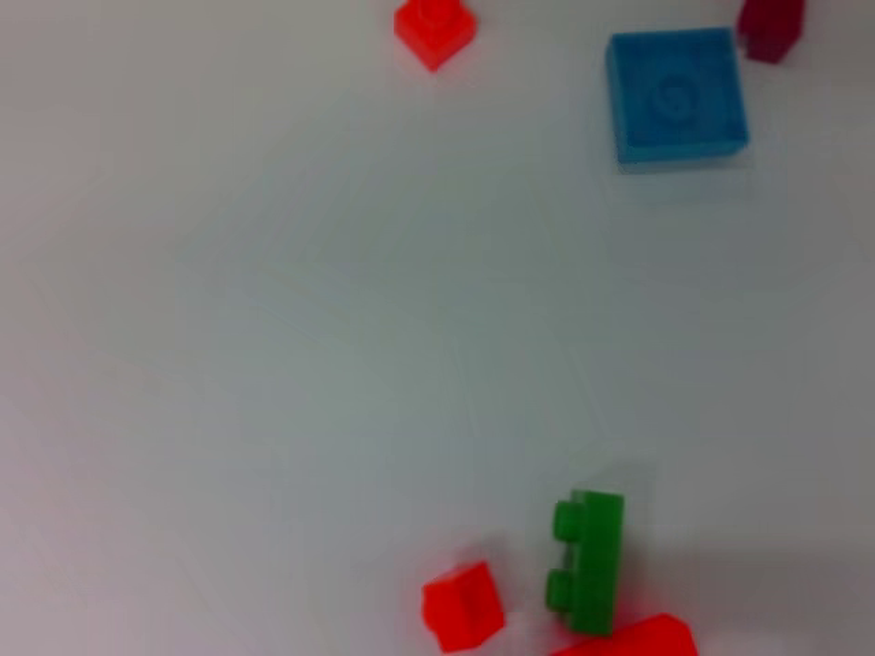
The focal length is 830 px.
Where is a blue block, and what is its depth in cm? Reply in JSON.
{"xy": [676, 96], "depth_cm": 21.6}
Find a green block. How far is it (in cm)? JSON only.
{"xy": [587, 559], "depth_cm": 18.9}
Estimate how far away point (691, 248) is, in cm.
21.9
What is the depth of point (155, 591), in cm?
19.8
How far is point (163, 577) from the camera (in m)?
0.198
